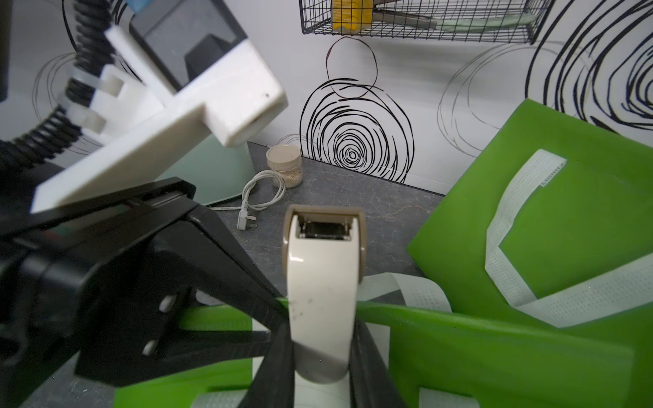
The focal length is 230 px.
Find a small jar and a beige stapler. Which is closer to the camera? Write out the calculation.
Small jar: pixel (284, 165), depth ≈ 49.7 cm
Beige stapler: pixel (323, 290), depth ≈ 6.9 cm
Comparison: 6.9 < 49.7
Closer: beige stapler
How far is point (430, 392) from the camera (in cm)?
11.0
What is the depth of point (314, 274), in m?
0.068
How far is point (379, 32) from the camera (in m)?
0.292
